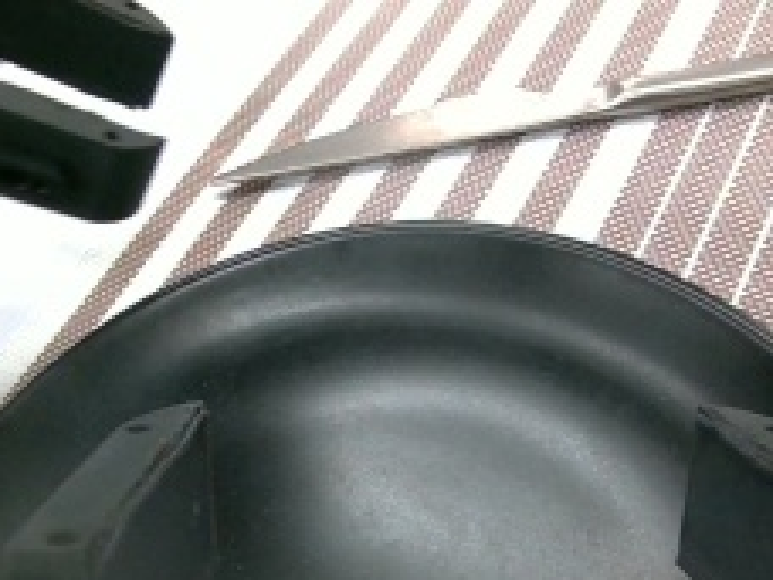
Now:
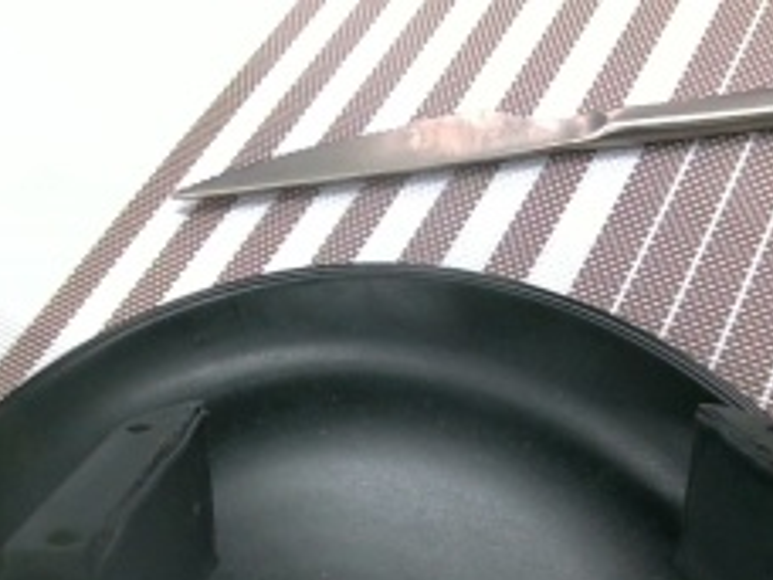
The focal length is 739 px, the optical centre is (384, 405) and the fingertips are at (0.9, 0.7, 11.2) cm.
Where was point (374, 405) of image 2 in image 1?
[407, 354]
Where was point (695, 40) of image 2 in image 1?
[709, 13]
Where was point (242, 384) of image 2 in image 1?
[278, 339]
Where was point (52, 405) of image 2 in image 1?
[103, 364]
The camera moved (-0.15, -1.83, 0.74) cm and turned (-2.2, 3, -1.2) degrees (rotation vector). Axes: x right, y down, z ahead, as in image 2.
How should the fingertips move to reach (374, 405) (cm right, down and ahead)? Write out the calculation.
Match in image 1: (407, 354)
Lens distortion: small
With the camera's turn undone = (407, 354) rotated by (2.2, -3, 1.2) degrees = (370, 326)
Parallax in y = 326 - 405 = -79 px
Pixels from centre = 326 - 405 = -79 px
Depth = (focal length * move down - pixels from centre * move ahead) / parallax = (739 * (-1.83) - (-79) * 0.74) / (-79) = (-1352.37 - (-58.46)) / (-79) = -1293.91 / (-79) = 16.4 cm
Right of the camera = (x - centre x) * depth / focal length = (374 - 384) * 16.4 / 739 = -0.2 cm
Down from the camera = (y - centre y) * depth / focal length = (405 - 405) * 16.4 / 739 = 0.0 cm
Offset = (right, down, depth) - fingertips = (-0.2, 0.0, 16.4) - (0.9, 0.7, 11.2) = (-1.1, -0.7, 5.2) cm
Would the fingertips close on that exact spot? no
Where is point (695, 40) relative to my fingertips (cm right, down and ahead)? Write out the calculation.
Match in image 1: (709, 13)
Lens distortion: small
With the camera's turn undone = (709, 13) rotated by (2.2, -3, 1.2) degrees = (678, -8)
Parallax in y = -8 - 40 = -48 px
Pixels from centre = -8 - 405 = -413 px
Depth = (focal length * move down - pixels from centre * move ahead) / parallax = (739 * (-1.83) - (-413) * 0.74) / (-48) = (-1352.37 - (-305.62)) / (-48) = -1046.75 / (-48) = 21.8 cm
Right of the camera = (x - centre x) * depth / focal length = (695 - 384) * 21.8 / 739 = 9.2 cm
Down from the camera = (y - centre y) * depth / focal length = (40 - 405) * 21.8 / 739 = -10.8 cm
Offset = (right, down, depth) - fingertips = (9.2, -10.8, 21.8) - (0.9, 0.7, 11.2) = (8.3, -11.5, 10.6) cm
Would the fingertips close on that exact spot? no
